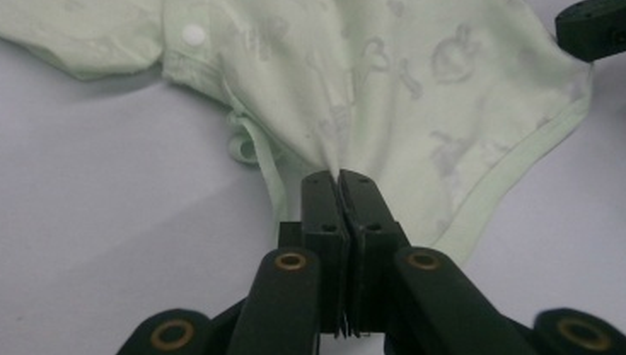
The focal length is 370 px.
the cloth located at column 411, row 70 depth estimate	174 mm
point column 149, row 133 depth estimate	134 mm
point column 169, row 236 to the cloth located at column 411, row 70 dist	128 mm
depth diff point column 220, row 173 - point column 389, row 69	-32 mm
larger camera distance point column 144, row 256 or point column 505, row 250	point column 505, row 250
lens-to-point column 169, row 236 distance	117 mm
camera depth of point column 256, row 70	133 mm
